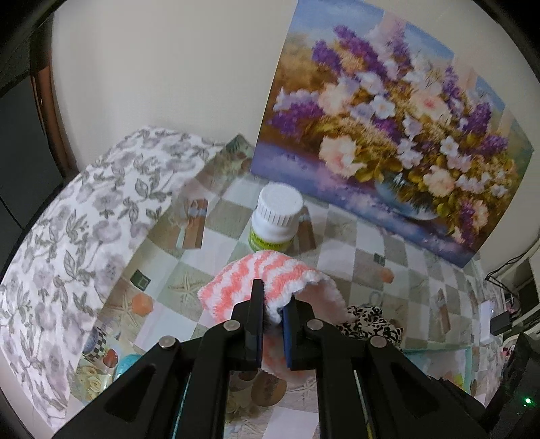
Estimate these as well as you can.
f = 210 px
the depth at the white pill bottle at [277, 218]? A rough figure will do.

The white pill bottle at [277, 218] sits about 9in away.

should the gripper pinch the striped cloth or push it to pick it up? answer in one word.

pinch

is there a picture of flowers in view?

yes, there's a colourful floral picture at the back.

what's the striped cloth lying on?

the patterned tablecloth

